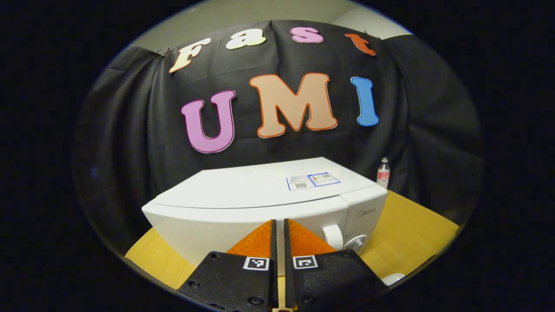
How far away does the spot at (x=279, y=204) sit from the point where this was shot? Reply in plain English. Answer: The z-distance from the camera to the spot at (x=279, y=204) is 17.1 cm.
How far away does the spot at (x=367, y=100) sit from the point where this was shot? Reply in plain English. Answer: The z-distance from the camera to the spot at (x=367, y=100) is 55.0 cm.
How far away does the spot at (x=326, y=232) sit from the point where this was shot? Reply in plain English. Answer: The z-distance from the camera to the spot at (x=326, y=232) is 14.5 cm.
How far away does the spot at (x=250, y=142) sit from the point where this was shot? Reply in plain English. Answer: The z-distance from the camera to the spot at (x=250, y=142) is 59.2 cm.
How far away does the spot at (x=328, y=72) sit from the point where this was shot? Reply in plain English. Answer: The z-distance from the camera to the spot at (x=328, y=72) is 52.9 cm.
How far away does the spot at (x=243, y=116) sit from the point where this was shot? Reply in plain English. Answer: The z-distance from the camera to the spot at (x=243, y=116) is 56.8 cm.
